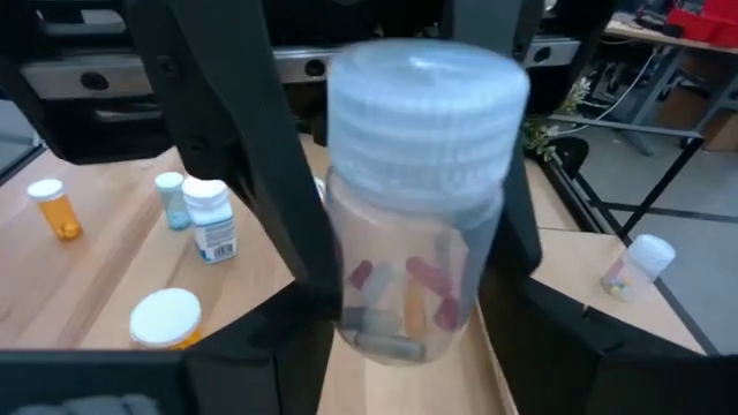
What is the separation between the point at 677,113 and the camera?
2763 millimetres

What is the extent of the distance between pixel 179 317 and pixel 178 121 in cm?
20.7

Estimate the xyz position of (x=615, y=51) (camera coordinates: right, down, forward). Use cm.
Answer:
(171.6, -110.5, 258.6)

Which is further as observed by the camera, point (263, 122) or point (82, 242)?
point (82, 242)

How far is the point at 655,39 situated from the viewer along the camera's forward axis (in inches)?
82.69

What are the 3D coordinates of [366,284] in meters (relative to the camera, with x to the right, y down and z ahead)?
(-0.001, 0.015, 0.073)

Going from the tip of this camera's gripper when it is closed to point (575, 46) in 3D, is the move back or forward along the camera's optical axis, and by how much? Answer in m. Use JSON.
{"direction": "forward", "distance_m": 0.025}

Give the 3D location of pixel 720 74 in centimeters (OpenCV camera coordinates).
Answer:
(234.7, -90.3, 248.1)

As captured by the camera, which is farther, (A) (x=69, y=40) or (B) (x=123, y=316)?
(B) (x=123, y=316)

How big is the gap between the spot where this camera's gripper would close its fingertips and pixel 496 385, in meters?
0.272

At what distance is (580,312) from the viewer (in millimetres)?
70

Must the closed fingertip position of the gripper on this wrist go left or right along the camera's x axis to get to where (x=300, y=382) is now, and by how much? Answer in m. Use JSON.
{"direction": "left", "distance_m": 0.024}

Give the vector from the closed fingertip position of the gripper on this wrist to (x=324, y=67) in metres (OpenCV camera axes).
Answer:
(-0.025, -0.063, 0.008)

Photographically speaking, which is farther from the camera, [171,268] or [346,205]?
[171,268]

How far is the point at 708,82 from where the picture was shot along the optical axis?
2551 mm

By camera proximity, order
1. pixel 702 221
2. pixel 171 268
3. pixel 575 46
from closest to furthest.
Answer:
pixel 575 46
pixel 171 268
pixel 702 221

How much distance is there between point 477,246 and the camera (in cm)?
6.8

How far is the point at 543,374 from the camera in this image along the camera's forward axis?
7.2cm

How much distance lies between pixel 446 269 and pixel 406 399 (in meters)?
0.278

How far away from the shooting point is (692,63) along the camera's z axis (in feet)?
8.502

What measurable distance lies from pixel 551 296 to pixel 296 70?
0.306 ft

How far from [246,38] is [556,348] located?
9.0 cm

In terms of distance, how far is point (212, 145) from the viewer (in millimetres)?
108

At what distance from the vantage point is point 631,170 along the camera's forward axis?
2.372 meters

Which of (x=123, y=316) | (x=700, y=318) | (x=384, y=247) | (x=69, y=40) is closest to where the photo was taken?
(x=384, y=247)

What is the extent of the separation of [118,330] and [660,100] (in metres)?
3.695

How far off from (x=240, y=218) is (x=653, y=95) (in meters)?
3.161
